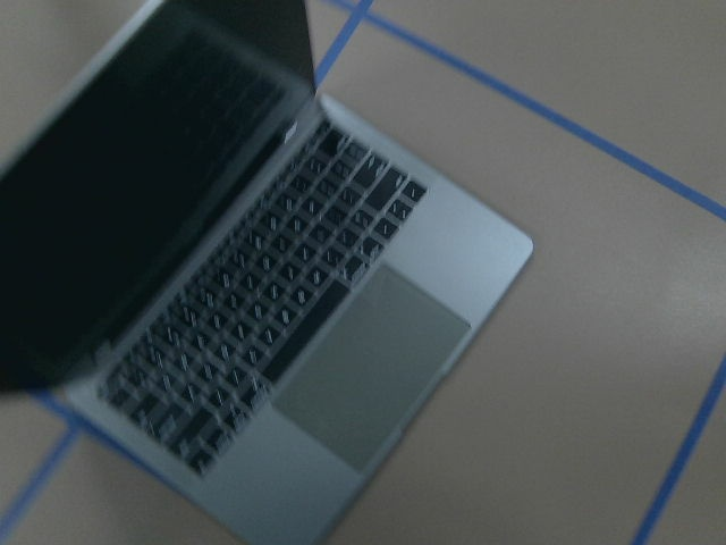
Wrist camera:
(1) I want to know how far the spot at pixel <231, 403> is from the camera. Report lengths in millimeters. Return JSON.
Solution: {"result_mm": 368}
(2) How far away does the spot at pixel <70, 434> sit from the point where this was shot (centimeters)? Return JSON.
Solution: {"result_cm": 35.8}
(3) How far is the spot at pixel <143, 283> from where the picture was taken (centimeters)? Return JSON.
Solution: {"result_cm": 34.8}
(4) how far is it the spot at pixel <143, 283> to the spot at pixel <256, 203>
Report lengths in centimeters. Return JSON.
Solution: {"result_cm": 9.6}
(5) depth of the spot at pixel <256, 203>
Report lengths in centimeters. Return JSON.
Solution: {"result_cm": 38.6}
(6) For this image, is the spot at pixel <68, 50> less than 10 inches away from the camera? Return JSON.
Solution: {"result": false}
